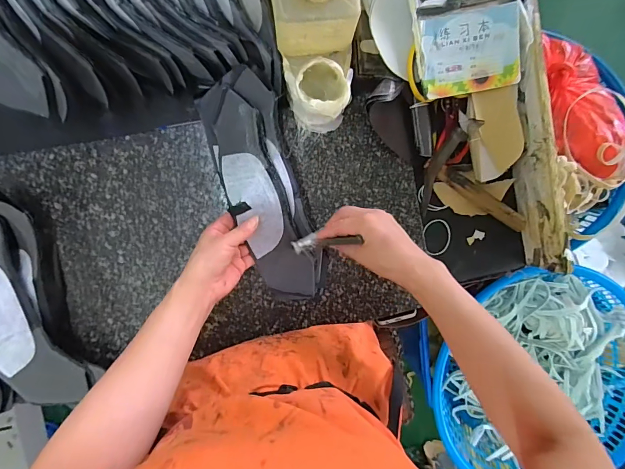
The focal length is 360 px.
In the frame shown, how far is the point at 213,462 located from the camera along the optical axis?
21.4 centimetres

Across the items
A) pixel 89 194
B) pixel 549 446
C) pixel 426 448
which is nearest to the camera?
pixel 549 446

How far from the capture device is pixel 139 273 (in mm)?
533

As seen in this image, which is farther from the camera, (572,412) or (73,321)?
(73,321)

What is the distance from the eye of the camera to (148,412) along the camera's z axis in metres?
0.35

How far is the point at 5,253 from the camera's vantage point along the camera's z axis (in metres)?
0.48

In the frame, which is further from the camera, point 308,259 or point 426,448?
point 426,448

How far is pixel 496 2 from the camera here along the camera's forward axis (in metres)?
0.46

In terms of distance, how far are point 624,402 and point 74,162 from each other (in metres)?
1.21

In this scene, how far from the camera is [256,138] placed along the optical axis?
485 mm

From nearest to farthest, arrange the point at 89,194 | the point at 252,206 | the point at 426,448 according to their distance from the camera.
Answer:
the point at 252,206 → the point at 89,194 → the point at 426,448

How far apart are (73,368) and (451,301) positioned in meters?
0.49

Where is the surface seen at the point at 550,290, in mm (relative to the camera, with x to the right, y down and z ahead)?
(528, 122, 792)

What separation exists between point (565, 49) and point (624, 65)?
109.2cm

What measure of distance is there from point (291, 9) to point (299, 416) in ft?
1.38

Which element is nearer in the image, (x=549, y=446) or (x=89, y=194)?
(x=549, y=446)

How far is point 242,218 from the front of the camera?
48.2cm

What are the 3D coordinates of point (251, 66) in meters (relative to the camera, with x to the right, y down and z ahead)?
(-0.083, -0.232, 0.489)

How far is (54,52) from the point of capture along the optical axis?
1.439ft

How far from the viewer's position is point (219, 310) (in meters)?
0.55

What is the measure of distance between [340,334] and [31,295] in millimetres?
401

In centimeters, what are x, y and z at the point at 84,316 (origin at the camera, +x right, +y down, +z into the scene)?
(-32.5, 11.7, 53.3)

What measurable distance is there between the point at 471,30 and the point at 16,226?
65.1 cm
